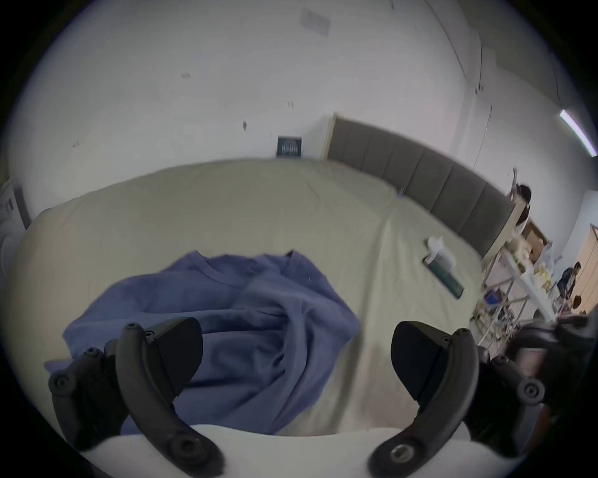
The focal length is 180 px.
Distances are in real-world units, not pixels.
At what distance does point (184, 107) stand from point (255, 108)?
1.258 ft

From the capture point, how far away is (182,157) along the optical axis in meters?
0.714

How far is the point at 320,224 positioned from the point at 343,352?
310 mm

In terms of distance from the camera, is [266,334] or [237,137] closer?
[266,334]

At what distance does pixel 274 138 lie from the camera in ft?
3.130

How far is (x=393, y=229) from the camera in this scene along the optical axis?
0.509 m

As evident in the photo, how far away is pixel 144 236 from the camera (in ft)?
0.970

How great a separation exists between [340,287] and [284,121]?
102.2 centimetres

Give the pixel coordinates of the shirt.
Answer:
(243, 307)

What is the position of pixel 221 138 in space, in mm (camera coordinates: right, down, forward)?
(-415, -541, 782)

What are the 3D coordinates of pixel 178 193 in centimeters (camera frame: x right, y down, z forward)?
(-38.0, -14.7, 46.2)

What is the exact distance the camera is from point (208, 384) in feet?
0.415

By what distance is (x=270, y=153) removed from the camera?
3.294 ft

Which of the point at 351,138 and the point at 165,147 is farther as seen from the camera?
the point at 351,138

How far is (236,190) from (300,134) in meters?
0.761

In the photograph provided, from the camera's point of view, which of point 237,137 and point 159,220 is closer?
point 159,220

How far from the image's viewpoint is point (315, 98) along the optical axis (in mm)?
904

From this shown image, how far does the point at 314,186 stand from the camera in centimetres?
64.8
